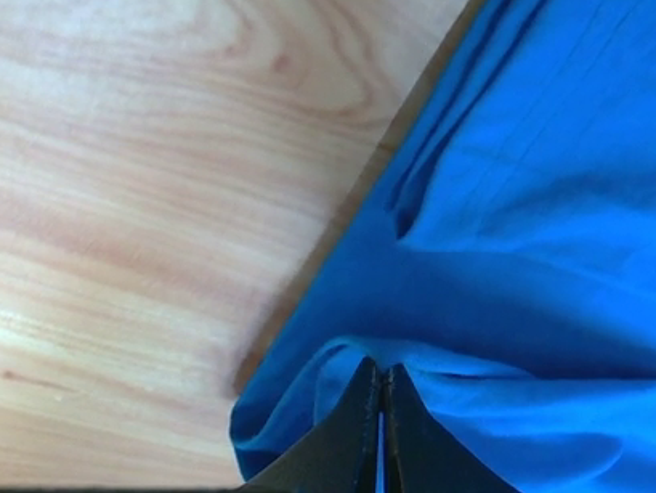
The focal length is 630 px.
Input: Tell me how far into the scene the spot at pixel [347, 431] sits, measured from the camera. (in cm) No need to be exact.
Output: 9 centimetres from the camera.
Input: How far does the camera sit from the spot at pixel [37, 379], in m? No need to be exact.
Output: 0.20 metres.
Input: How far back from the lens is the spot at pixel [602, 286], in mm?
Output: I'd estimate 170 millimetres.
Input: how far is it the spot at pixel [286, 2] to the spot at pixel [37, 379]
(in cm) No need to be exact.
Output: It's about 14 centimetres.
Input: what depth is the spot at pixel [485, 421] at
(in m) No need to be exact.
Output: 0.19 metres or so.
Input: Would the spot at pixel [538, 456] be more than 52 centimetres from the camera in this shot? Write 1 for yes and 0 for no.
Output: 0
